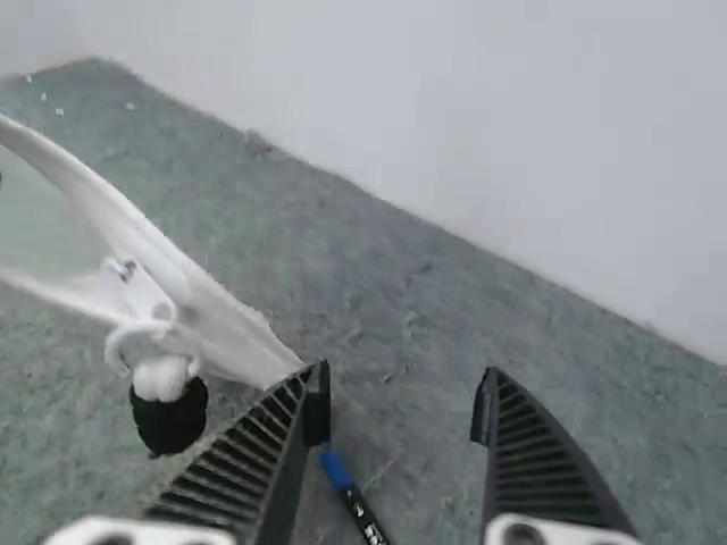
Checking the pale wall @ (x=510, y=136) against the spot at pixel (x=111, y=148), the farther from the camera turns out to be the spot at pixel (x=111, y=148).
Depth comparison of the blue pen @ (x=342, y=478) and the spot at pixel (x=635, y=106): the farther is the spot at pixel (x=635, y=106).
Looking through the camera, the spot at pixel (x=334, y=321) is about 0.371 m away.
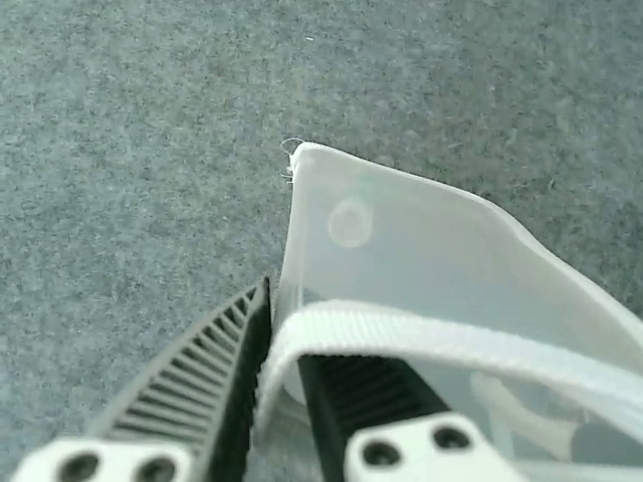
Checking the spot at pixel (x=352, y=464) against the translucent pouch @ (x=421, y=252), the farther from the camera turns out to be the translucent pouch @ (x=421, y=252).
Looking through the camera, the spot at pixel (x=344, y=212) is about 0.258 m away.
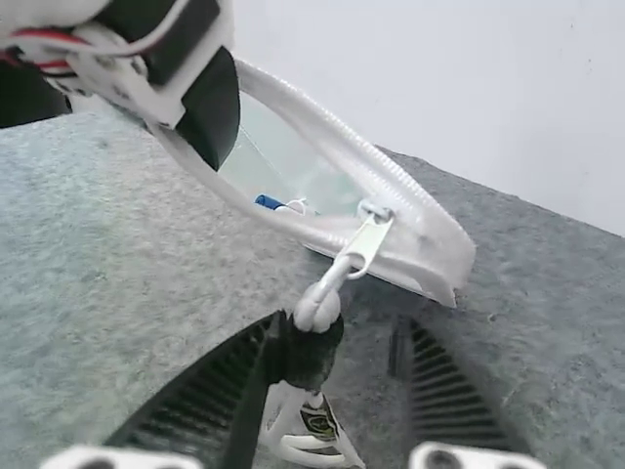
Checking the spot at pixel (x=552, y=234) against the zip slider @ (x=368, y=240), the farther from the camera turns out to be the spot at pixel (x=552, y=234).
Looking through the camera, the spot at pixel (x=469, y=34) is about 0.395 m away.
